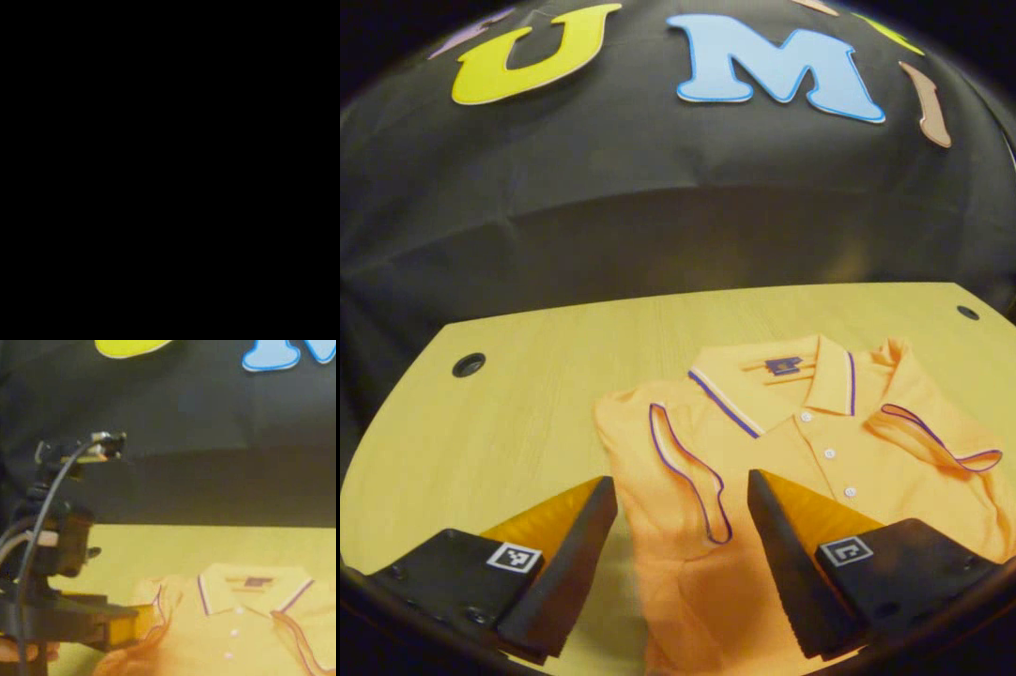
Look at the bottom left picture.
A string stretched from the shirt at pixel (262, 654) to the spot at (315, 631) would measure seven centimetres.
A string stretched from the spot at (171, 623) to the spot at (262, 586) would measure fourteen centimetres.
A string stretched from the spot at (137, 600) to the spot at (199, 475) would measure thirty-three centimetres.
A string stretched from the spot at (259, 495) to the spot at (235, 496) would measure five centimetres.
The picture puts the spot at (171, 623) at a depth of forty-three centimetres.
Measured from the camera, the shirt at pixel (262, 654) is thirty-three centimetres away.
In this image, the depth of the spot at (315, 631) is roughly thirty-two centimetres.
